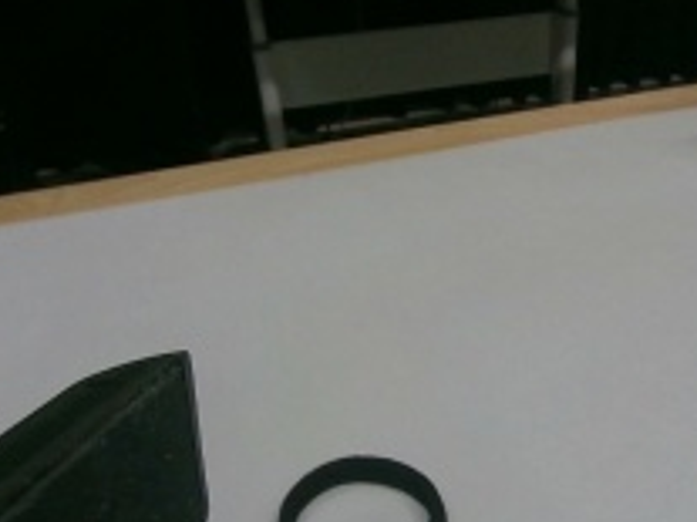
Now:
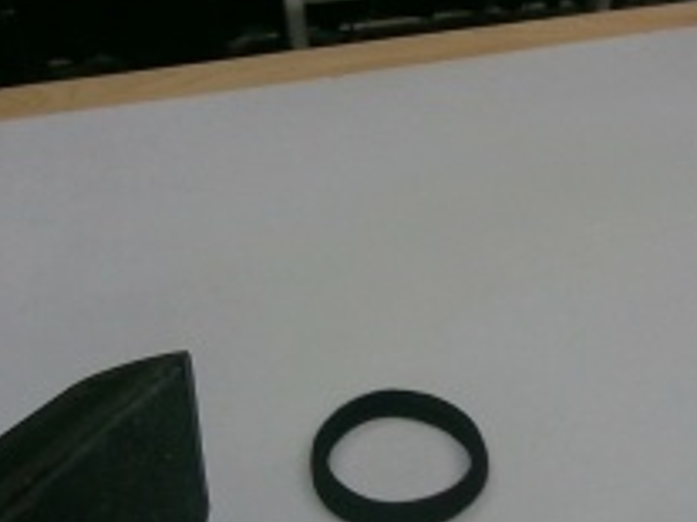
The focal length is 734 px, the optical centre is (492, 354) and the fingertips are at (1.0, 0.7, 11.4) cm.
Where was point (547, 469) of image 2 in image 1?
out of view
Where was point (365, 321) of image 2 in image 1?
[331, 395]
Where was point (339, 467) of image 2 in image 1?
out of view
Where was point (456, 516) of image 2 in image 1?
out of view
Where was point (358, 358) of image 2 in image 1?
[324, 429]
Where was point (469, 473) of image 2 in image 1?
out of view
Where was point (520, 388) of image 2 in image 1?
[477, 451]
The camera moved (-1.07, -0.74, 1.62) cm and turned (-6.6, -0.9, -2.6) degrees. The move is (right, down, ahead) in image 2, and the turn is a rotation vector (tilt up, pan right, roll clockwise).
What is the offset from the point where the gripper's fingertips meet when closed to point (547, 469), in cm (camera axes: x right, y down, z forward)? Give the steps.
In image 1: out of view, so can't triangulate
Depth by eye ≈ 21.2 cm
Right of the camera = (x − centre x) × depth ÷ focal length = (547 − 492) × 21.2 ÷ 734 = 1.6 cm
Down from the camera = (y − centre y) × depth ÷ focal length = (469 − 354) × 21.2 ÷ 734 = 3.3 cm
From the fingertips = (right, down, depth) − fingertips = (1.6, 3.3, 21.2) − (1.0, 0.7, 11.4) = (0.6, 2.6, 9.8) cm
Would closing now pinch that exact spot? no
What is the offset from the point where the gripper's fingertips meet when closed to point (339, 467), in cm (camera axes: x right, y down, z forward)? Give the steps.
In image 1: out of view, so can't triangulate
Depth by eye ≈ 21.0 cm
Right of the camera = (x − centre x) × depth ÷ focal length = (339 − 492) × 21.0 ÷ 734 = -4.4 cm
Down from the camera = (y − centre y) × depth ÷ focal length = (467 − 354) × 21.0 ÷ 734 = 3.2 cm
From the fingertips = (right, down, depth) − fingertips = (-4.4, 3.2, 21.0) − (1.0, 0.7, 11.4) = (-5.4, 2.5, 9.6) cm
Would closing now pinch that exact spot? no
